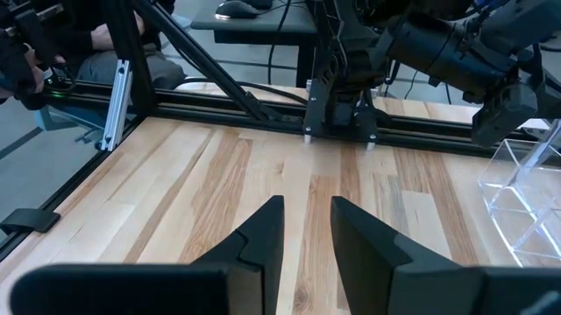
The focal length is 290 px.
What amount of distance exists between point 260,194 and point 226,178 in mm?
59

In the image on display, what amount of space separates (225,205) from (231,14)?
0.67 meters

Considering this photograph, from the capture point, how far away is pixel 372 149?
0.48 metres

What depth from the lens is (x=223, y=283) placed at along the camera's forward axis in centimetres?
3.5

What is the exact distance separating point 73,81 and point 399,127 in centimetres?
65.9

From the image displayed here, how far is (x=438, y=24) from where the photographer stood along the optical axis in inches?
10.99

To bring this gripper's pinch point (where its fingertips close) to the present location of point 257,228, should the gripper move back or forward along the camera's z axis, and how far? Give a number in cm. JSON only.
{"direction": "back", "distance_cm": 3.3}

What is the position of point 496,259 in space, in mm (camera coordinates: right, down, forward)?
(252, 118, 329)

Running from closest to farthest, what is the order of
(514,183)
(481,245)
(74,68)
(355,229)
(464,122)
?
(355,229) → (481,245) → (514,183) → (464,122) → (74,68)

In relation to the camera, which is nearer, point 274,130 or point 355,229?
point 355,229

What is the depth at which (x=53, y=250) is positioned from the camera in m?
0.32

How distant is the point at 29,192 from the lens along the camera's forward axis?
56.29 inches

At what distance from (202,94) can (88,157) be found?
22.9 centimetres

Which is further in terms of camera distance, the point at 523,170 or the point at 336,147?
the point at 336,147

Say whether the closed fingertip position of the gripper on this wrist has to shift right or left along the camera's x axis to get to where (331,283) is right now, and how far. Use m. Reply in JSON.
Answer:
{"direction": "right", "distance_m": 0.044}

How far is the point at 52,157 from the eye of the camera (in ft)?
5.38

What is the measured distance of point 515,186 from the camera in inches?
15.91

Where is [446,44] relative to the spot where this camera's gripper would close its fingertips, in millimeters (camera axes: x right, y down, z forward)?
(152, -131, 168)

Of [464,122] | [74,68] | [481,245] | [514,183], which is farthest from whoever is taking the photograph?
[74,68]

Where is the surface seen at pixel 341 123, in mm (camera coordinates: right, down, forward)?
(102, -59, 482)

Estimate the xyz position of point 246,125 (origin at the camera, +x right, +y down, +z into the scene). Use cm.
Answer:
(-6.2, -6.0, 51.7)

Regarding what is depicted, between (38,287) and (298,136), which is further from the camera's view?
(298,136)

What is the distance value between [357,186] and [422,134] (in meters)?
0.18

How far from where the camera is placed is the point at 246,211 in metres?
0.37

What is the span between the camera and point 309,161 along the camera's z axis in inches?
17.88

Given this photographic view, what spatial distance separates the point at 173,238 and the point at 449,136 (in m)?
0.47

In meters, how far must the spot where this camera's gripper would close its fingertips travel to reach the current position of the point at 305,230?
0.26
